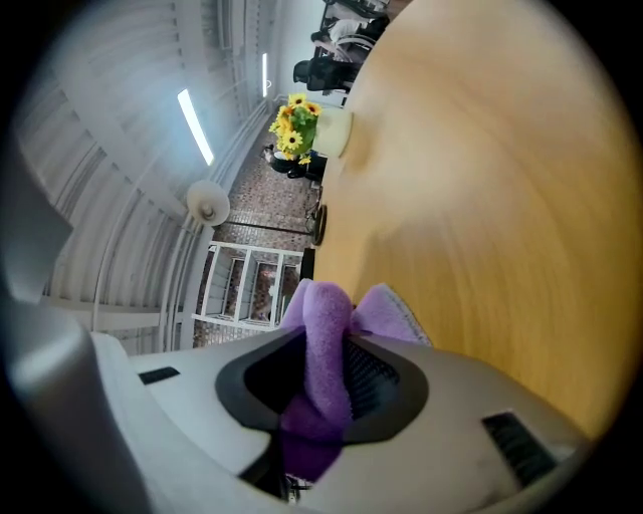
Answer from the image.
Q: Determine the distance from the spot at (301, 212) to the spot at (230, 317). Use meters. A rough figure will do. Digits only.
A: 2.20
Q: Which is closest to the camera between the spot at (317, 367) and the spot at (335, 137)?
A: spot at (317, 367)
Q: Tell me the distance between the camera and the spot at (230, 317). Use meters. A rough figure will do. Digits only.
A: 2.00
